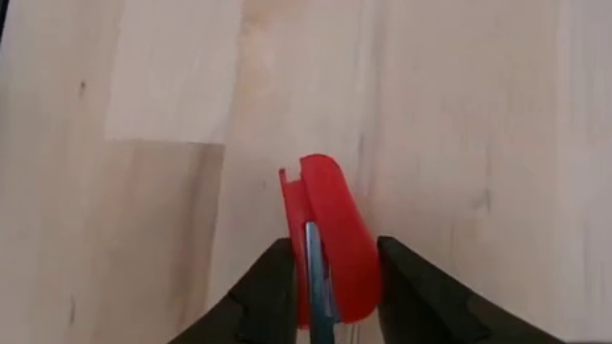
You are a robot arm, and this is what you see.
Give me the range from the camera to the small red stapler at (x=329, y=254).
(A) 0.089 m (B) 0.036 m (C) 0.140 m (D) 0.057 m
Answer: A
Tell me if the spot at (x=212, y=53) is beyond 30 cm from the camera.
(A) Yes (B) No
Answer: B
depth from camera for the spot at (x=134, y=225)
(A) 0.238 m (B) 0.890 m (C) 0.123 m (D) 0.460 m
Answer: C
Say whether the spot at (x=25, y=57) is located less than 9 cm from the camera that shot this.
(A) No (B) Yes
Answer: A
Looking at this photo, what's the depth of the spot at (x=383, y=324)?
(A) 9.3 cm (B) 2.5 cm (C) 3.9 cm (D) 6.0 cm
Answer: A
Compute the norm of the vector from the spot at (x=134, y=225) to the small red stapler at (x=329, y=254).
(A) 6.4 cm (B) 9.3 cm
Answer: A
